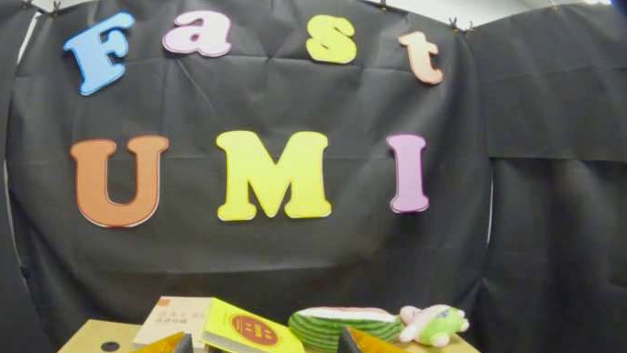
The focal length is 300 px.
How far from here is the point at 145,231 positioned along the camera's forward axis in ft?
2.613

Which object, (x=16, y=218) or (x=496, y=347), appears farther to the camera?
(x=496, y=347)

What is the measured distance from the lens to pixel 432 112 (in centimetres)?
109.9

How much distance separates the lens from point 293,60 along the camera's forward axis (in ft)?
3.237

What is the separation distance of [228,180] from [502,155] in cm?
108.5

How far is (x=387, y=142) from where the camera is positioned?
41.12 inches

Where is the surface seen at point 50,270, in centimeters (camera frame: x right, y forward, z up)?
(-89.0, 68.5, -32.9)

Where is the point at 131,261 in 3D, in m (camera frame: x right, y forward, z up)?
(-0.560, 0.770, -0.289)

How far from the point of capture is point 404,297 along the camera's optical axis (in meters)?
1.009

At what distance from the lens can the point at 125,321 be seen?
28.94 inches

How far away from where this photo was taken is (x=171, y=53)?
2.885 ft

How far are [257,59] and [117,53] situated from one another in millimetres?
504

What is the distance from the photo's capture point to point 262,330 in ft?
2.055

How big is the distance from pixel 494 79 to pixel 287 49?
895mm

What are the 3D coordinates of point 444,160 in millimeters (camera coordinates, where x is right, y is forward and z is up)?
(513, 1107, 86)

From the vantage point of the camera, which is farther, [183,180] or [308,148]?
[308,148]

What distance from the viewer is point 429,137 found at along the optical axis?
3.562 ft

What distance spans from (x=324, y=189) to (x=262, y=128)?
29.6 cm

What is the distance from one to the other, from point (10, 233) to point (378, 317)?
1.202 m

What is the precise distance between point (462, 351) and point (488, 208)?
2.337 feet
